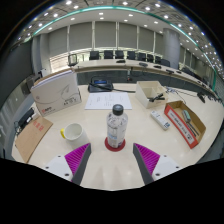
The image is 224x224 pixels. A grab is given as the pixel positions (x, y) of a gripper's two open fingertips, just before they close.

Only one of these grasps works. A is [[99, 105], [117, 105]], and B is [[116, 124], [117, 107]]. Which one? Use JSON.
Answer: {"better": "B", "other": "misses"}

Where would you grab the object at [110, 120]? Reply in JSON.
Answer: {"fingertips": [[105, 117], [130, 115]]}

